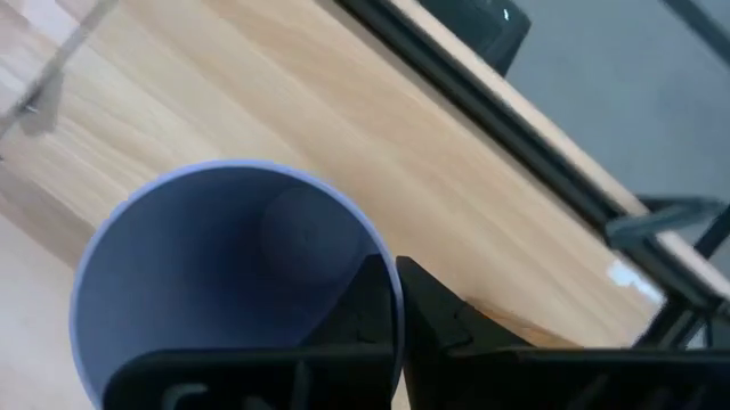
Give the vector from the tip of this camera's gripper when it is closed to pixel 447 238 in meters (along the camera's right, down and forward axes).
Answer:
(0.045, 0.001, 0.133)

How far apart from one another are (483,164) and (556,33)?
1186 millimetres

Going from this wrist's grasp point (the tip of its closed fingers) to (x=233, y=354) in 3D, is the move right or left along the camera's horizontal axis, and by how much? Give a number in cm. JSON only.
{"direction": "left", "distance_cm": 2.3}

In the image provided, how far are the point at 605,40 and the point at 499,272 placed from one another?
129.4cm

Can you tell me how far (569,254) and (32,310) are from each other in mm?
382

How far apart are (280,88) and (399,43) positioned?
0.306 ft

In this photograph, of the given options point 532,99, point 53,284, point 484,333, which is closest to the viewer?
point 484,333

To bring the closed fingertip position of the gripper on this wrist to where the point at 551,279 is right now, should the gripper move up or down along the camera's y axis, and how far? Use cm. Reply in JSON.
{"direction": "down", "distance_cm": 2.9}

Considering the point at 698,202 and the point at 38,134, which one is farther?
the point at 698,202

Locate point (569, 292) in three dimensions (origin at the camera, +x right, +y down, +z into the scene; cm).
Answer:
(14.0, 5.6, 24.8)

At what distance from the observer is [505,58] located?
0.653 m

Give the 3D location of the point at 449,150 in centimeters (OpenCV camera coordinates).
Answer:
(5.7, -3.7, 24.1)

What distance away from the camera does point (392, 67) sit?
23.7 cm

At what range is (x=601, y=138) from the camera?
46.25 inches

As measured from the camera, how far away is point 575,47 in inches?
45.97

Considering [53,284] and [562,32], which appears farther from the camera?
[562,32]

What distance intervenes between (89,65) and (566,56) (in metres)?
1.304

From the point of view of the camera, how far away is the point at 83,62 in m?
0.226

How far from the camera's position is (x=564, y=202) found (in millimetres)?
282

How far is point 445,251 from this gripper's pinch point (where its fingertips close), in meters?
0.140

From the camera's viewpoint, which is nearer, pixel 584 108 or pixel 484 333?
pixel 484 333

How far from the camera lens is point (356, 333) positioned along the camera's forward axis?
6.3 centimetres

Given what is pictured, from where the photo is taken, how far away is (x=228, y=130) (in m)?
0.232

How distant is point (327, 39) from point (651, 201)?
0.275 metres

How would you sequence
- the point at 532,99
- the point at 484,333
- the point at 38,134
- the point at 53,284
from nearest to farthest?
the point at 484,333 < the point at 38,134 < the point at 53,284 < the point at 532,99

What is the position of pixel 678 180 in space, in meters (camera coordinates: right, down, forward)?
(1.027, -0.091, 1.194)

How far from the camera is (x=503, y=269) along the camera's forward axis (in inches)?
9.65
